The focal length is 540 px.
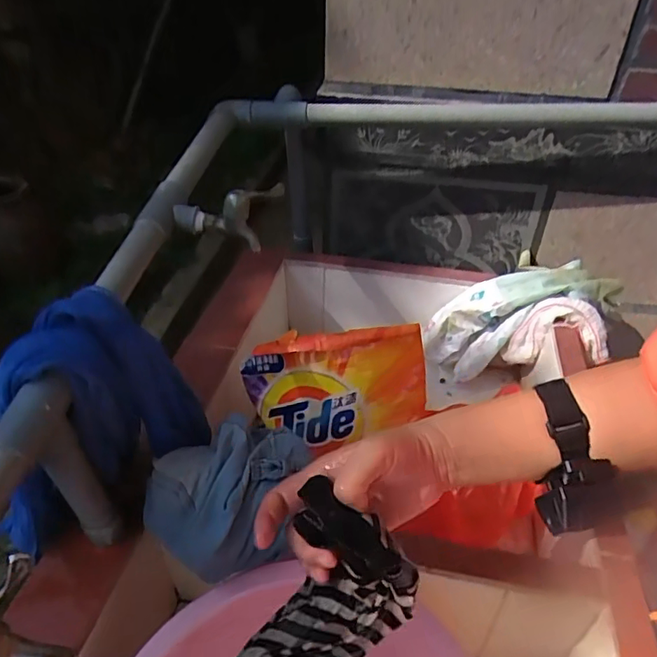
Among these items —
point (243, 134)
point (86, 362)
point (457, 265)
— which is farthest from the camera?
point (457, 265)

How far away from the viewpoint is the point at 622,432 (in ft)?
1.243

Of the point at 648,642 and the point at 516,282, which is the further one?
the point at 516,282

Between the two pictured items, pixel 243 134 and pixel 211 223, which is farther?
pixel 243 134

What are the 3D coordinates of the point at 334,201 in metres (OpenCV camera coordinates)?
(0.011, -0.223, 0.965)

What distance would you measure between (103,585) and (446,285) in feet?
2.272

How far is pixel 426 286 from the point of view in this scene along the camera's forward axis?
0.961 meters

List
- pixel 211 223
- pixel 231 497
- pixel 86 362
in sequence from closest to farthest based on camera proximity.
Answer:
pixel 86 362
pixel 231 497
pixel 211 223

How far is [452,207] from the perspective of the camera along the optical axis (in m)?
0.958

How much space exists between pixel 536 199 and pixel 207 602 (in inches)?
31.67

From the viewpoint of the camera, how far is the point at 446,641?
0.494 meters

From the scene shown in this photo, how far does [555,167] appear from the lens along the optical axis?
0.896 m

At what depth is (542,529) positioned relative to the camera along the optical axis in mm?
697

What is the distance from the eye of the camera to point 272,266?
3.034ft

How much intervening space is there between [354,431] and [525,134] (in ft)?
1.817

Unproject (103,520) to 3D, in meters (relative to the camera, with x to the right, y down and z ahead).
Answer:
(-0.212, 0.181, 0.496)

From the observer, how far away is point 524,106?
2.806 feet

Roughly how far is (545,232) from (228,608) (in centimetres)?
80.0

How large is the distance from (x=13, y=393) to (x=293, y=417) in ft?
1.187

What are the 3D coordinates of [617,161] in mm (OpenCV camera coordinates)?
(463, -266, 879)

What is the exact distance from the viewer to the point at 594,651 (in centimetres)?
49.4

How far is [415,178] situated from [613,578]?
68.9 centimetres

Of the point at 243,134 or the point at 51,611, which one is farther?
the point at 243,134
